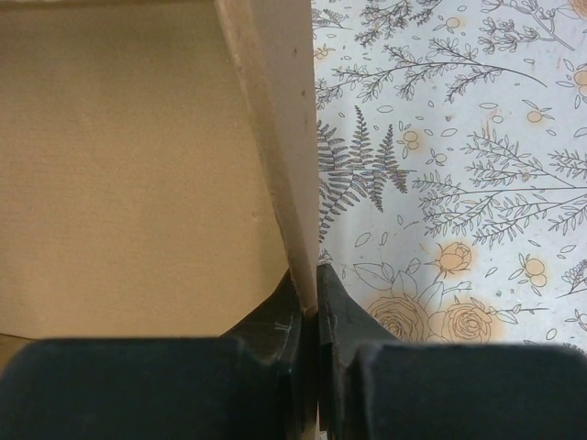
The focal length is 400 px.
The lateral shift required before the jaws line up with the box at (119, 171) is 71 millimetres left.
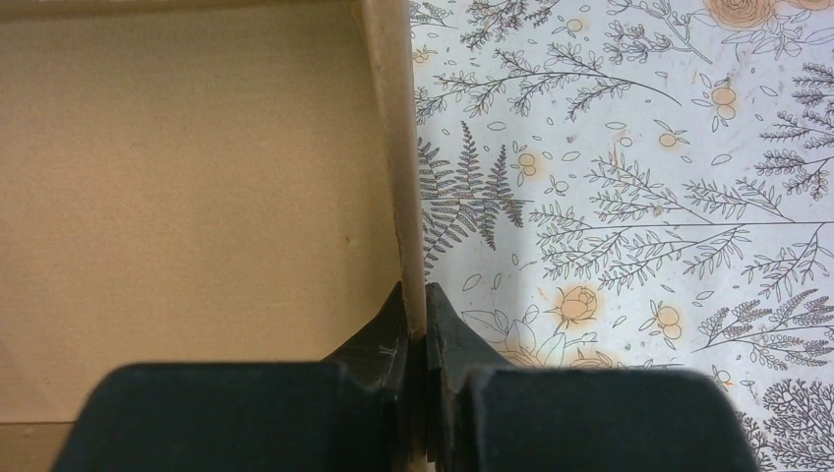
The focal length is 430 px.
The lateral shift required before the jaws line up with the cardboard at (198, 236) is 83 millimetres left.
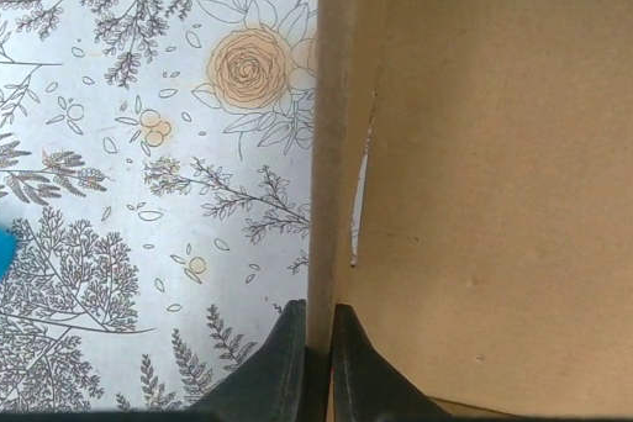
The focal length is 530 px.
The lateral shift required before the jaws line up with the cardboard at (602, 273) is 97 millimetres right.
